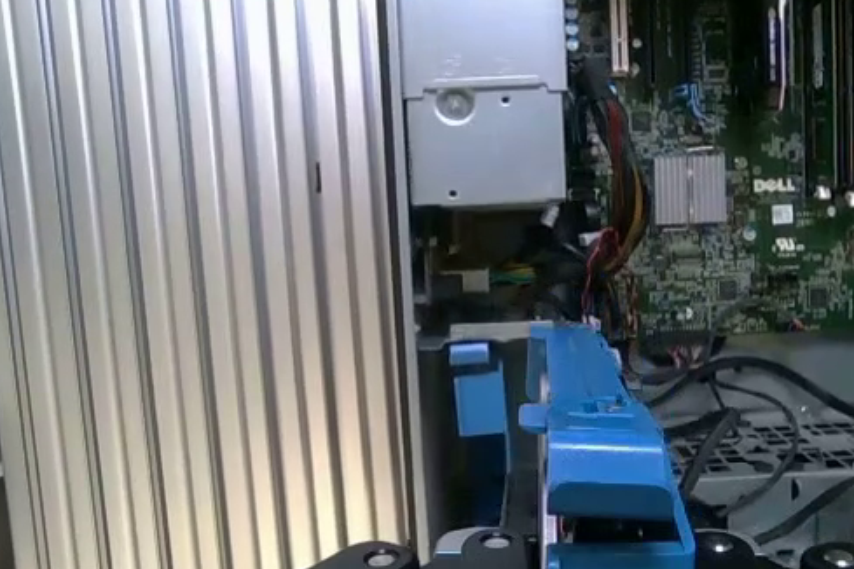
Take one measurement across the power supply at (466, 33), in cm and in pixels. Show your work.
Physical size ≈ 6.6 cm
Opposite edges: (401, 36), (565, 29)
Apparent size = √((565 - 401)² + (36 - 29)²) = 164 px
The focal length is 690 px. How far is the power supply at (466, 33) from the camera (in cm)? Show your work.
Distance = focal length × physical size / apparent size = 690 × 6.6 / 164 = 27.8 cm
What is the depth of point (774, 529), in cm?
37.1
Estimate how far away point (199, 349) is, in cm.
46.4
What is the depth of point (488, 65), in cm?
28.0
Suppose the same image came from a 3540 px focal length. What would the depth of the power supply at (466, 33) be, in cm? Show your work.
Distance = focal length × physical size / apparent size = 3540 × 6.6 / 164 = 142.5 cm
